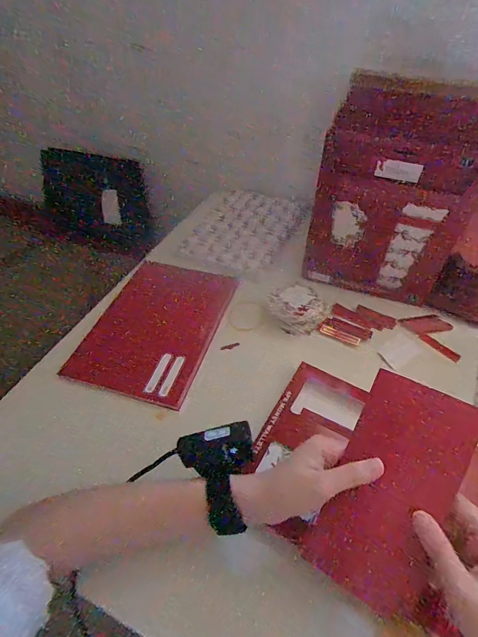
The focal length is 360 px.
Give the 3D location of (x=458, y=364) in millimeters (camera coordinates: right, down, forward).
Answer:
(307, 64, 504)

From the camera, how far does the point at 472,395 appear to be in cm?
46.9

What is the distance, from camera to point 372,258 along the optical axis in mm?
561

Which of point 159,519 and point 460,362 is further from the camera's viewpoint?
point 460,362

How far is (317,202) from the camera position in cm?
52.9

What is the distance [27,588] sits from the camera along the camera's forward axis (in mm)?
293

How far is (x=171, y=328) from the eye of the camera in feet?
1.623

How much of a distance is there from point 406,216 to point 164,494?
469mm

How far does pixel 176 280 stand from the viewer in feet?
1.678

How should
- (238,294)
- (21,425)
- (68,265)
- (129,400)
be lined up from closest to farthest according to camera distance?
(68,265), (21,425), (129,400), (238,294)

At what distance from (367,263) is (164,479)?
1.396 feet

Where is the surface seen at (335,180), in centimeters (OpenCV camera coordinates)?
(13.6, -19.4, 50.8)

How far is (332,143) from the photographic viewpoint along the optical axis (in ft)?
1.590

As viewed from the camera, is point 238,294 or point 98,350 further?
point 238,294

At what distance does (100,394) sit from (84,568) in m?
0.160

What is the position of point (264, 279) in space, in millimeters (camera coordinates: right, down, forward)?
(44, -69, 635)

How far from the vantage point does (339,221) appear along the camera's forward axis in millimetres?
541

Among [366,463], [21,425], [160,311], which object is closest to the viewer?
[366,463]

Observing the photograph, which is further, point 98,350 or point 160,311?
point 160,311

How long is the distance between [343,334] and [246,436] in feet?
0.818

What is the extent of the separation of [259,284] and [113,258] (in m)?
0.346

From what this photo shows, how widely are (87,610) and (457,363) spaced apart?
1.687 ft

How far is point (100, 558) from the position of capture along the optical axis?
1.059 feet
